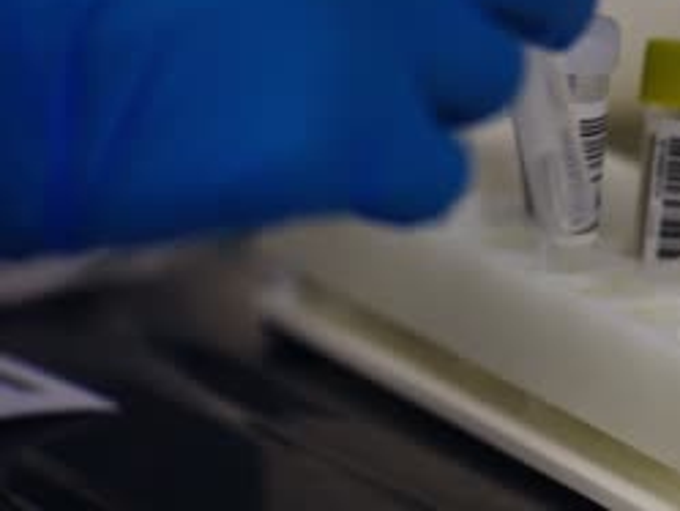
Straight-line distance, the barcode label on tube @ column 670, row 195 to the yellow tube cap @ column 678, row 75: 1 inch.
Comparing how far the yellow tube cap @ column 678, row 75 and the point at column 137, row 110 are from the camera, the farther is the yellow tube cap @ column 678, row 75.
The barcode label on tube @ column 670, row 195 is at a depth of 28 inches.
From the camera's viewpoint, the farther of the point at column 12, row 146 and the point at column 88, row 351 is the point at column 88, row 351.
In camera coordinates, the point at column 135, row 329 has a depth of 32 inches.
